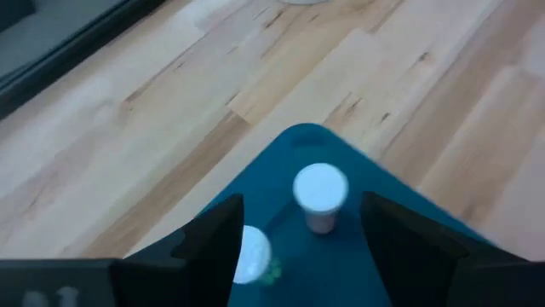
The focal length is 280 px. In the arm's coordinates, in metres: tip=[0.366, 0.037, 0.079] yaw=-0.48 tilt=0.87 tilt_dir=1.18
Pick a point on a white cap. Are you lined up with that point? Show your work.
White cap: pixel (320, 183)
Where the gripper would land if it went straight down: (305, 249)
Gap right in the image ~ 0.010 m
Gap up in the image ~ 0.019 m
Image right, in the arm's axes = (cos(yaw), sin(yaw)) = (cos(-0.48), sin(-0.48)) = (0.887, -0.462)
Image up, in the arm's axes = (-sin(yaw), cos(yaw)) = (0.462, 0.887)
Move = gap right * image right + gap up * image up = 0.010 * (0.887, -0.462) + 0.019 * (0.462, 0.887) = (0.018, 0.012) m
New position = tip + move = (0.366, 0.037) + (0.018, 0.012) = (0.384, 0.049) m
Length of the move = sqrt(0.018**2 + 0.012**2) = 0.022 m
Lined up (within 0.02 m)? 0.022 >= 0.02, so no
